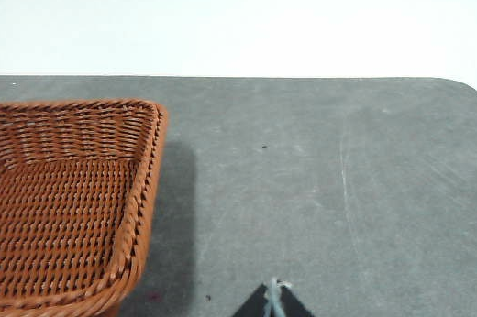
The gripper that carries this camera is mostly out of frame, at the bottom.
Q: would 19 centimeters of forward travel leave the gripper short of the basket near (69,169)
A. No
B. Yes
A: B
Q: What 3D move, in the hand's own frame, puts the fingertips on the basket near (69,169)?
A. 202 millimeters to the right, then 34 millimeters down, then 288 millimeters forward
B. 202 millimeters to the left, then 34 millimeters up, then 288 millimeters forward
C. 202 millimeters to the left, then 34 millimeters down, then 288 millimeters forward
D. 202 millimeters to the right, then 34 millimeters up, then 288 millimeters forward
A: C
